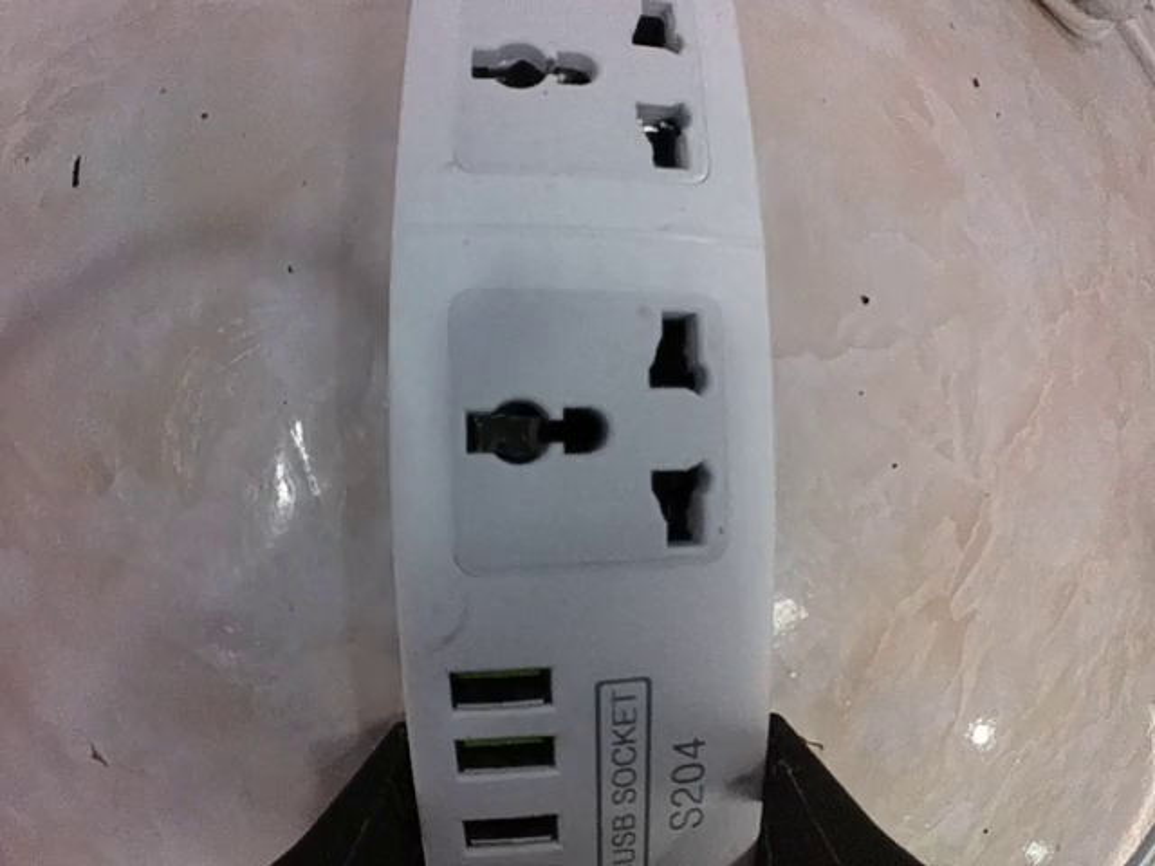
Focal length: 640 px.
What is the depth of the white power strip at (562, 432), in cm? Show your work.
True size ≈ 4.9 cm
Edge pixels: (390, 432), (771, 432)
Size in the image = 771 − 390 = 381 px
Distance = focal length × true size / size in the image = 640 × 4.9 / 381 = 8.2 cm
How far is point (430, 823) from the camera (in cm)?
7.4
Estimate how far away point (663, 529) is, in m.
0.078
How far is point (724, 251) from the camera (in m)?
0.083
